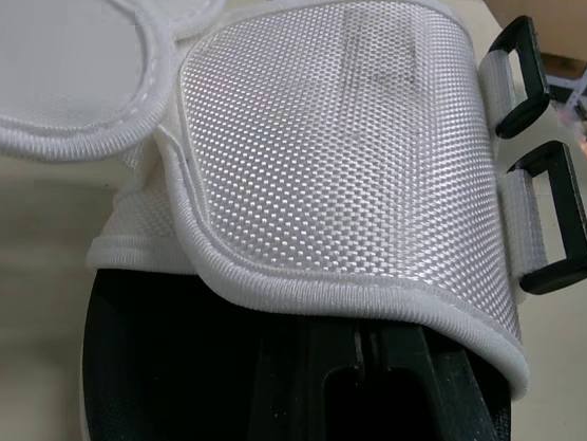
Q1. Can you tell how far the surface at (307, 23) is from the camera?
A1. roughly 103 millimeters

Q2. Can you tell how far the surface at (526, 83) is from the camera?
A2. roughly 104 millimeters

Q3. Can you tell how far the surface at (178, 208) is from the camera?
A3. roughly 80 millimeters

Q4. Can you tell how far the surface at (37, 349) is from the camera?
A4. roughly 102 millimeters

Q5. Can you tell how far the surface at (181, 91) is from the camera?
A5. roughly 95 millimeters

Q6. Can you tell how far the surface at (484, 259) is from the camera?
A6. roughly 80 millimeters

Q7. Find the distance between the surface at (140, 224) and the surface at (526, 83).
A7. roughly 101 millimeters

